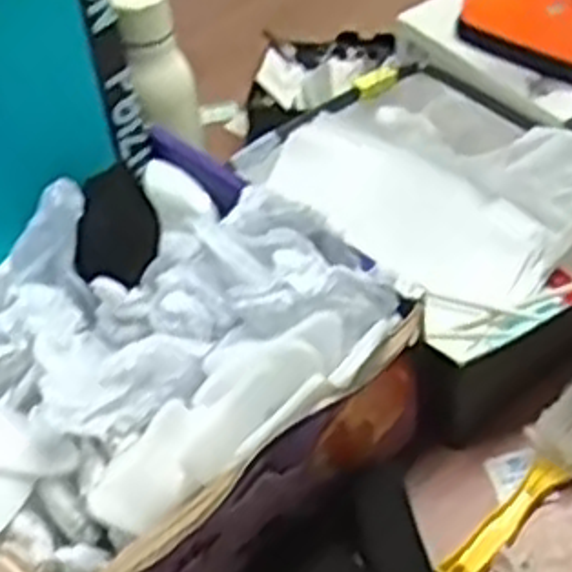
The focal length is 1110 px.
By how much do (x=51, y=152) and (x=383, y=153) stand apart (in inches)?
11.74

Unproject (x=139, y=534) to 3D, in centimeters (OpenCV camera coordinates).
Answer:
(-8.7, 14.8, 65.5)

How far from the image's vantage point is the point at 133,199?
846 millimetres

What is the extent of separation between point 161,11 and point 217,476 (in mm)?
379

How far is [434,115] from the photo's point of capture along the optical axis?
1005 millimetres

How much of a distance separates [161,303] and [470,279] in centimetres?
36.2

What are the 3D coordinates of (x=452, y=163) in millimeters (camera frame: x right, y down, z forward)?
(140, -102, 934)

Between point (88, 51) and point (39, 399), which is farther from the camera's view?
point (88, 51)

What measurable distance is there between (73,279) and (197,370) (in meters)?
0.112

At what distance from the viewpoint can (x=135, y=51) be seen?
0.881 meters

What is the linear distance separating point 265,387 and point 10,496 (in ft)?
0.547

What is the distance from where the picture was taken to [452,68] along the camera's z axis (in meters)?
1.023

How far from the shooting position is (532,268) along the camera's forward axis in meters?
0.945

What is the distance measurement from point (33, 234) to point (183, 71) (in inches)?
7.98

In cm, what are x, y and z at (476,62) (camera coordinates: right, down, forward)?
(17.2, -19.9, 100.9)

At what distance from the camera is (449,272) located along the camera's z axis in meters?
1.008

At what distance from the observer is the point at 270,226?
2.485 ft

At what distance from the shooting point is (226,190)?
2.794 feet

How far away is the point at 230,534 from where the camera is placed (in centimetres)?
70.3
